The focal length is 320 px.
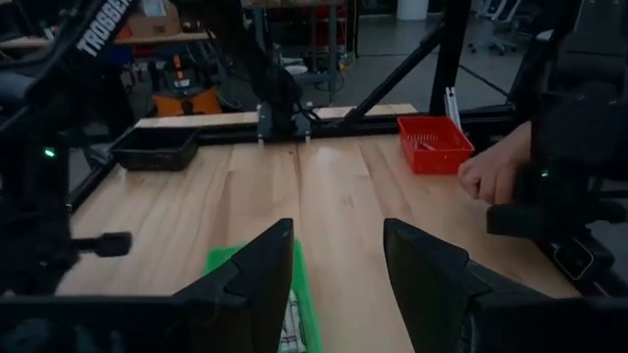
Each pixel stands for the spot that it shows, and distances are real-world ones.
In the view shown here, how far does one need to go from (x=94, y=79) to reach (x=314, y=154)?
16.34 inches

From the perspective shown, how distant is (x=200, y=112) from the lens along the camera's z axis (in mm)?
2328

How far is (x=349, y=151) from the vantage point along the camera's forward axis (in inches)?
27.19

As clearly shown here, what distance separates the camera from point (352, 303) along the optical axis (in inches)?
14.98

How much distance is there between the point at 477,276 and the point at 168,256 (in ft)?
1.519

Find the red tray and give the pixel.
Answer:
(435, 150)

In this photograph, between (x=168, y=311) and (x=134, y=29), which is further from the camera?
(x=134, y=29)

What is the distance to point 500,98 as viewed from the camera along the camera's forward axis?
296.2cm

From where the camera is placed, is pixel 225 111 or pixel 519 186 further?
pixel 225 111

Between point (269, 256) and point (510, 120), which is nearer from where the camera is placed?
point (269, 256)

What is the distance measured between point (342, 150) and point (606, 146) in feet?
1.499

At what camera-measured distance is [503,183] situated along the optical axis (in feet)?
1.316

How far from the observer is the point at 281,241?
3.30 inches

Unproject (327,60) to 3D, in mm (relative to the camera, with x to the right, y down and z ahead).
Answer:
(113, -1209, 3220)

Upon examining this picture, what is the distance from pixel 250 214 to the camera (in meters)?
0.524

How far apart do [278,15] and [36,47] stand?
194.5 centimetres

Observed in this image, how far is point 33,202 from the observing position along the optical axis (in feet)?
0.997

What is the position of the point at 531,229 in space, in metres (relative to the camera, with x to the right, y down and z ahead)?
(0.242, 0.057, 0.353)
